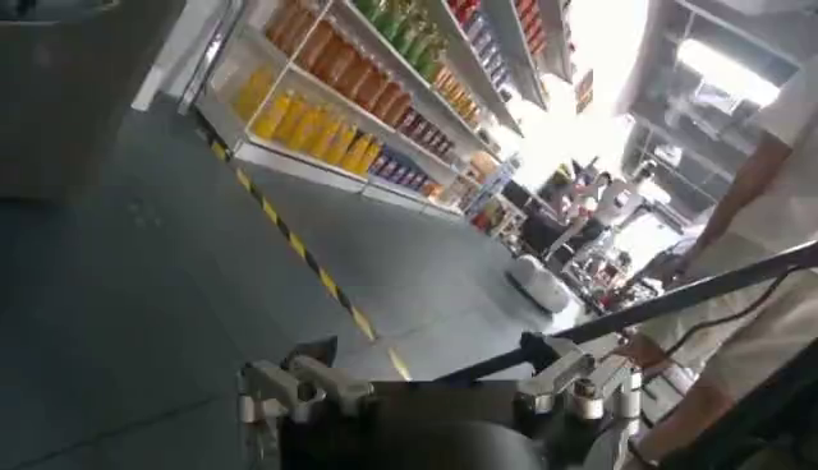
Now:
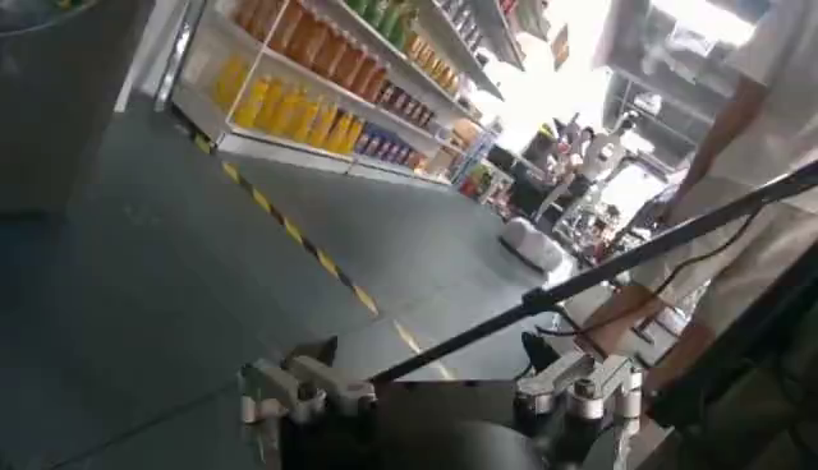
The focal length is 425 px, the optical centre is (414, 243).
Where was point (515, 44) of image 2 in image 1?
[540, 83]
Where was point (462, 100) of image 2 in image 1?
[482, 133]
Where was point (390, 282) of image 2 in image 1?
[390, 308]
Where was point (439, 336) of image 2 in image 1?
[434, 370]
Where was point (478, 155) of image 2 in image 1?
[493, 188]
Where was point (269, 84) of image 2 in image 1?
[291, 99]
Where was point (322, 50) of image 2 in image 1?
[348, 71]
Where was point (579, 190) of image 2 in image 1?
[592, 234]
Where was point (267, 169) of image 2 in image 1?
[281, 181]
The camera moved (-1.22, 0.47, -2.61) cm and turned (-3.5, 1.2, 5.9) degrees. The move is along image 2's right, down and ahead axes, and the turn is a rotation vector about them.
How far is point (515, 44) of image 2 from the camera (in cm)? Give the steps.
In image 1: (540, 83)
Lens distortion: small
With the camera's turn undone = (540, 83) rotated by (3.5, -1.2, -5.9) degrees = (515, 42)
Disparity in y = 42 - 44 = -2 px, too small to triangulate
Depth: about 313.9 cm
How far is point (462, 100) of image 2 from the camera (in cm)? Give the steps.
In image 1: (482, 133)
Lens distortion: small
With the camera's turn undone = (482, 133) rotated by (3.5, -1.2, -5.9) degrees = (461, 99)
Disparity in x = 461 - 462 = -1 px, too small to triangulate
Depth: about 355.7 cm
